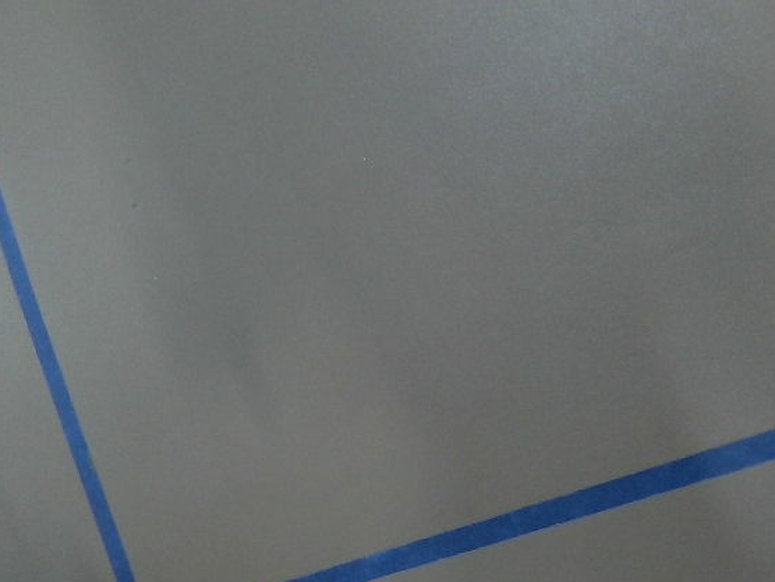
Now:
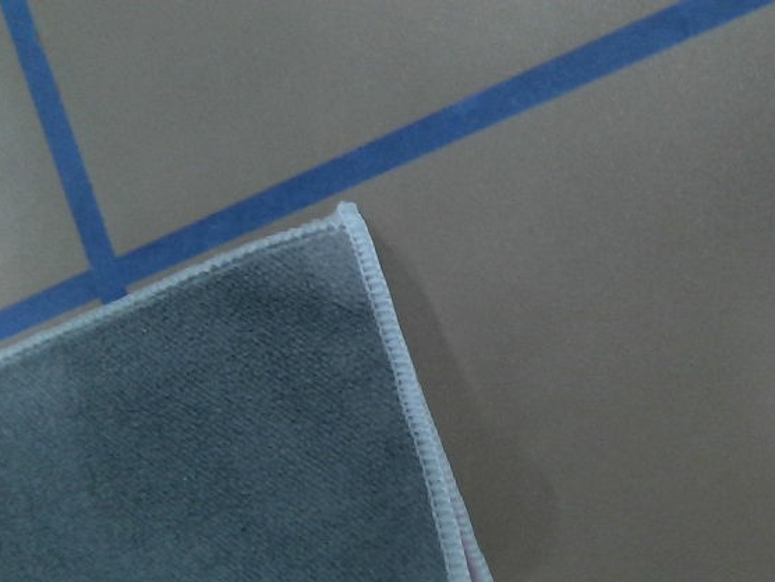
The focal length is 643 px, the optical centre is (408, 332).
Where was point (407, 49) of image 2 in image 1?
[341, 513]
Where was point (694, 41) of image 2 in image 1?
[524, 537]
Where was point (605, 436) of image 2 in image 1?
out of view
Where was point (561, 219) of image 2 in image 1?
out of view
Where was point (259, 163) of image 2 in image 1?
[246, 574]
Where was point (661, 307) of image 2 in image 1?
out of view
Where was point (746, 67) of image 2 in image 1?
[557, 560]
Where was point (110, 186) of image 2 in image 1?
[146, 574]
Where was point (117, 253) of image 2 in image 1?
out of view
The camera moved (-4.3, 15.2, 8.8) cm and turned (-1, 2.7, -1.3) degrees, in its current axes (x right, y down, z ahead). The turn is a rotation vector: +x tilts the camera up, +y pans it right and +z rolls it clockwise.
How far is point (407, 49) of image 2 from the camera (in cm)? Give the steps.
Same point in image 1: (341, 513)
Lens distortion: small
Without the rotation = (341, 513) rotated by (1, -2.7, 1.3) degrees = (307, 500)
Disparity in y = 500 - 49 = 451 px
Pixels from centre = 500 - 332 = 168 px
Depth = (focal length * move down - pixels from centre * move ahead) / disparity = (643 * 15.2 - 168 * 8.8) / 451 = (9773.6 - 1478.4) / 451 = 8295.2 / 451 = 18.4 cm
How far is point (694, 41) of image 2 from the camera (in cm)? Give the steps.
Same point in image 1: (524, 537)
Lens distortion: small
Without the rotation = (524, 537) rotated by (1, -2.7, 1.3) degrees = (488, 525)
Disparity in y = 525 - 41 = 484 px
Pixels from centre = 525 - 332 = 193 px
Depth = (focal length * move down - pixels from centre * move ahead) / disparity = (643 * 15.2 - 193 * 8.8) / 484 = (9773.6 - 1698.4) / 484 = 8075.2 / 484 = 16.7 cm
